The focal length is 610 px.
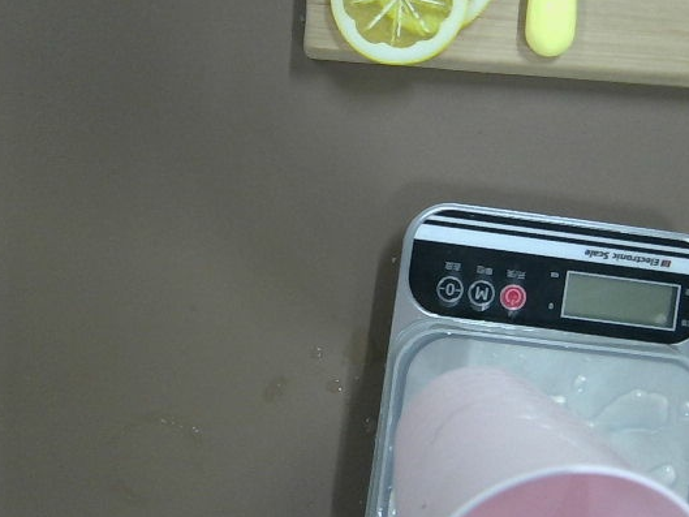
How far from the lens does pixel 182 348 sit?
0.291 m

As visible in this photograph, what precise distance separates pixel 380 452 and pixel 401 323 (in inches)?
2.24

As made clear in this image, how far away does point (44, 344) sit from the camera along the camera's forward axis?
28.9cm

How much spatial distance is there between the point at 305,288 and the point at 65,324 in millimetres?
114

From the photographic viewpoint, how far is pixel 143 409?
11.52 inches

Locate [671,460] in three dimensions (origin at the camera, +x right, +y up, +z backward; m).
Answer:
(0.144, -0.089, -0.264)

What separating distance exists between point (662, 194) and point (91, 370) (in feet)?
0.948

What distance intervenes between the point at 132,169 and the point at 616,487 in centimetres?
23.8

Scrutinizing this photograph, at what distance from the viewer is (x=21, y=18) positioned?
0.916 ft

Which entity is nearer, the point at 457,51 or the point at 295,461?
the point at 457,51

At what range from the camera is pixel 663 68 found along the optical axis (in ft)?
0.902

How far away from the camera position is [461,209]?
27.1 cm

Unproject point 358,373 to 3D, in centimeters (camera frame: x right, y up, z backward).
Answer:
(0.7, -5.6, -29.5)

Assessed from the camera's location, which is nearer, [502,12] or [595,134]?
[502,12]

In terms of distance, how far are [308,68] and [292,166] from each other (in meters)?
0.046

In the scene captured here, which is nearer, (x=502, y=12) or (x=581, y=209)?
(x=502, y=12)

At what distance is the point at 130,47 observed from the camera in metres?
0.282

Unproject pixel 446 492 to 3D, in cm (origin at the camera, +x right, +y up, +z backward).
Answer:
(2.6, -6.1, -15.7)

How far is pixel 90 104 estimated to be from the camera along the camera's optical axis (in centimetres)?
28.3

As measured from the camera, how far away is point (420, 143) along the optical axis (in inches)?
11.38

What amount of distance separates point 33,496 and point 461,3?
30.2 cm
